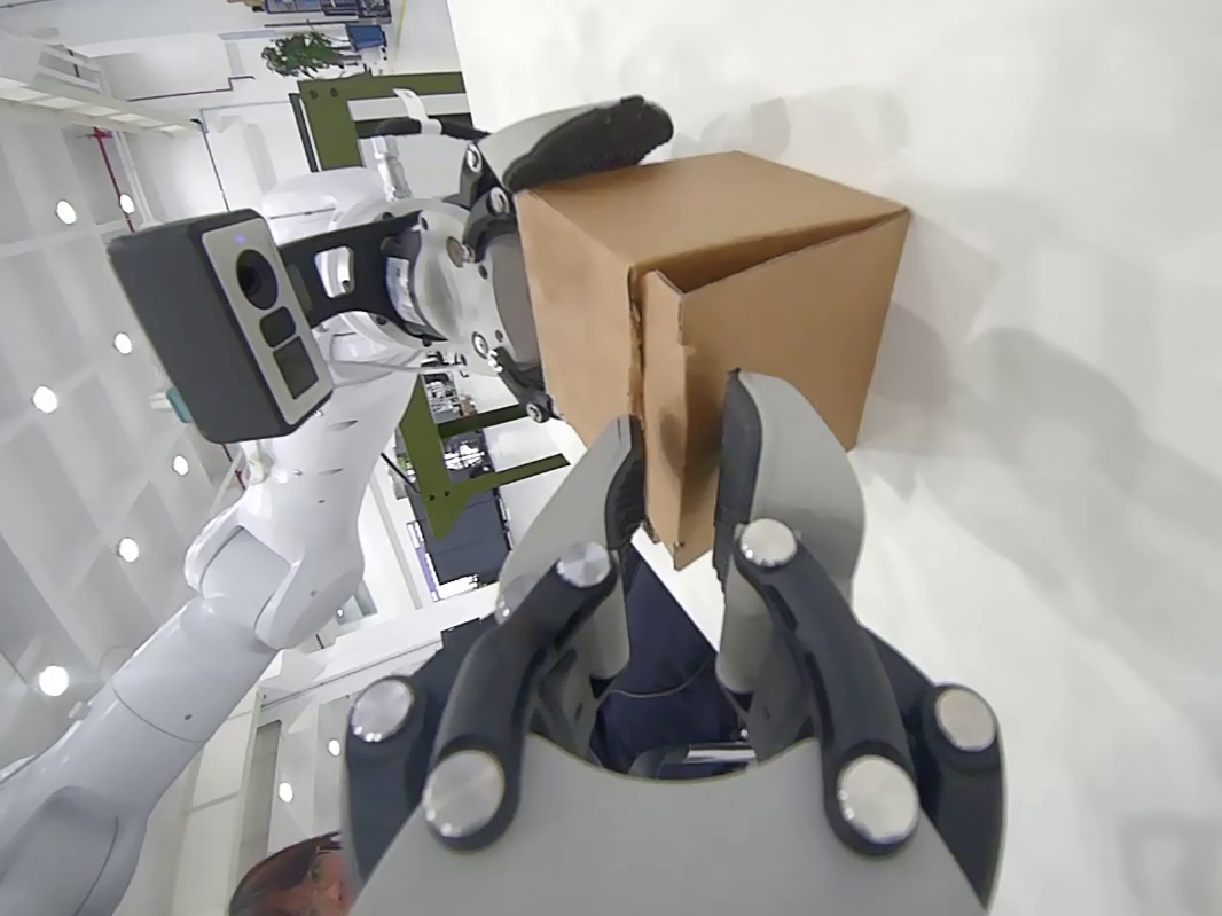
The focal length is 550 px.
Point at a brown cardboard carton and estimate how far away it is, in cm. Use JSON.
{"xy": [678, 274], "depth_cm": 11.9}
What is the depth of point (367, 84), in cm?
69.6
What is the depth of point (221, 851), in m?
3.68
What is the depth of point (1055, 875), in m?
0.15
